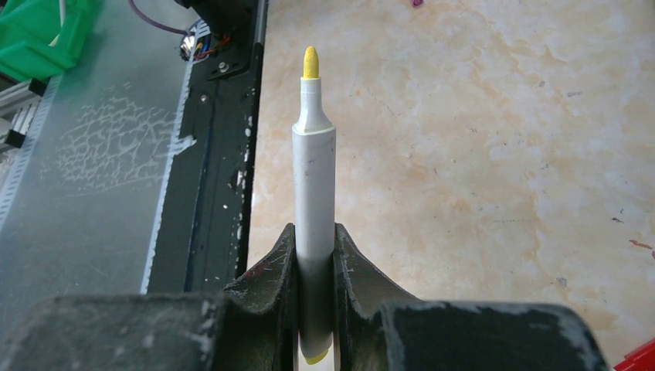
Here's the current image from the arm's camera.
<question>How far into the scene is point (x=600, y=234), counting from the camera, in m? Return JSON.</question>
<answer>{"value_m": 0.23}</answer>
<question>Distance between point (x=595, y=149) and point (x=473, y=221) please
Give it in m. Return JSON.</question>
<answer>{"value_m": 0.10}</answer>
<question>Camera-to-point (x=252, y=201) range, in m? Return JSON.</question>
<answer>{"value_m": 0.36}</answer>
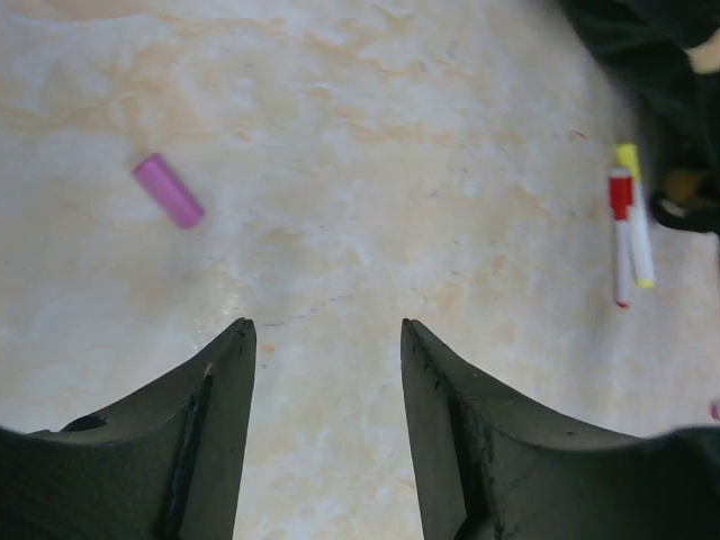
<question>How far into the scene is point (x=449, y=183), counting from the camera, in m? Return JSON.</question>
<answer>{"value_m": 0.28}</answer>
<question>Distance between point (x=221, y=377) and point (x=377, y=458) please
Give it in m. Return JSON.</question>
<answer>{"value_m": 0.19}</answer>
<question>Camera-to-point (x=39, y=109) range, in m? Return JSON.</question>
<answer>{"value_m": 0.16}</answer>
